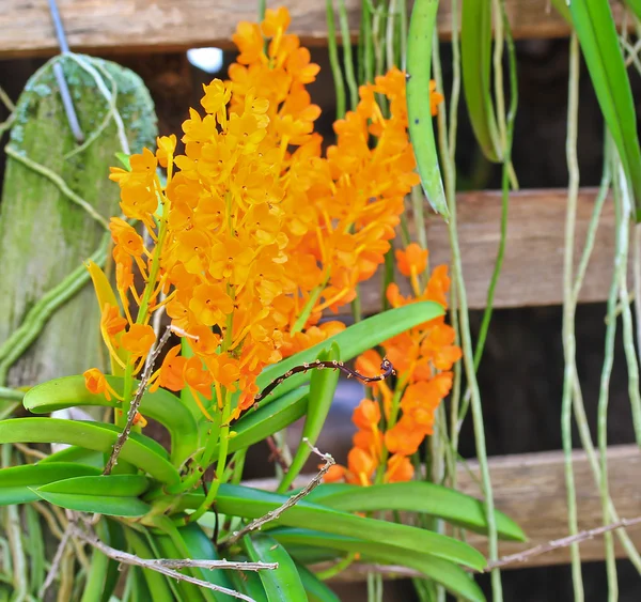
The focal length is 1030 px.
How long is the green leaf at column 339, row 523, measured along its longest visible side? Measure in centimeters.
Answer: ~12.7 centimeters.
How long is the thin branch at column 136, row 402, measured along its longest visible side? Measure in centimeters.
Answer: ~5.9 centimeters.
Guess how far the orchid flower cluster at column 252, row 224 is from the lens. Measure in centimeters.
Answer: ~36.8 centimeters.
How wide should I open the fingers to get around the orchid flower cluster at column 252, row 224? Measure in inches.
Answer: ~4.8 inches.
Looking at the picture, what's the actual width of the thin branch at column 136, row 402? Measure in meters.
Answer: ~0.003 meters.
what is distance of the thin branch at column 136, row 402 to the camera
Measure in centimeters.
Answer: ~38.0 centimeters.
